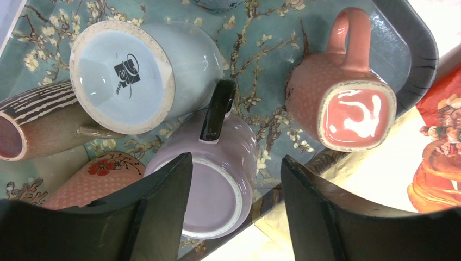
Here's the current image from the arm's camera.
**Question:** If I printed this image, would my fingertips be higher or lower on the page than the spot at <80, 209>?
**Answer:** The fingertips are higher in the image.

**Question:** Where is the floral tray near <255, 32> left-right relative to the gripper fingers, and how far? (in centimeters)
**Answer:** My estimate is 1.8 centimeters right.

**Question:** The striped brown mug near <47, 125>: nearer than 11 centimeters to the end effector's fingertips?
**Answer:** No

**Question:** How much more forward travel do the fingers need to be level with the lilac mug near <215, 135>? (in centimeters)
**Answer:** 2.1 centimeters from the fingertips.

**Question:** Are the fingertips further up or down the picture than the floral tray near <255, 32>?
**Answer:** In the picture, the fingertips appear further down.

